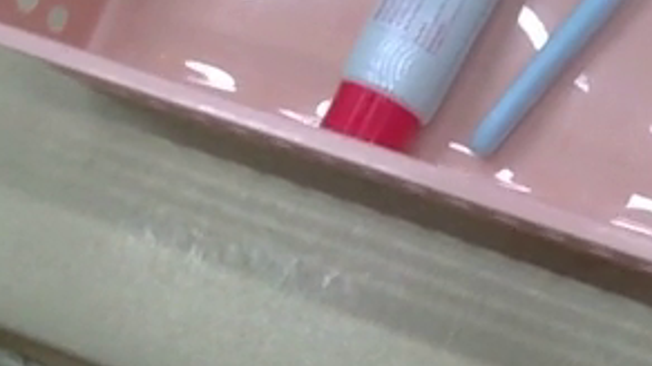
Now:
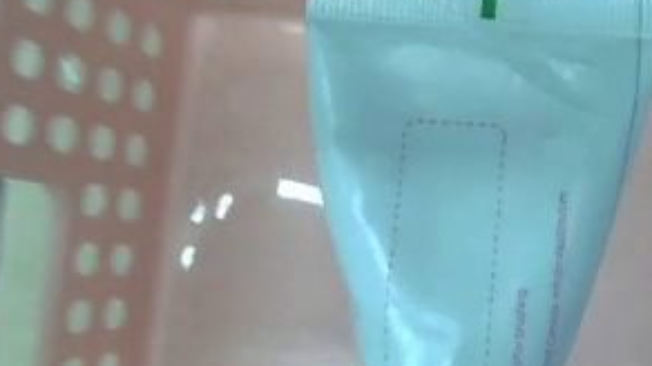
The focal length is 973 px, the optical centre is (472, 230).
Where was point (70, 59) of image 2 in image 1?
out of view
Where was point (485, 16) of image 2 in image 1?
out of view
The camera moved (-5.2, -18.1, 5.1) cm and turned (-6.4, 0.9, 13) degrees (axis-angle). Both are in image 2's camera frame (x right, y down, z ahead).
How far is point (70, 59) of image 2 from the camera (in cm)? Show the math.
In image 1: out of view, so can't triangulate
Depth by eye ~ 22.7 cm
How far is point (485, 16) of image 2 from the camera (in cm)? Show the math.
In image 1: out of view, so can't triangulate
Depth by eye ~ 13.0 cm
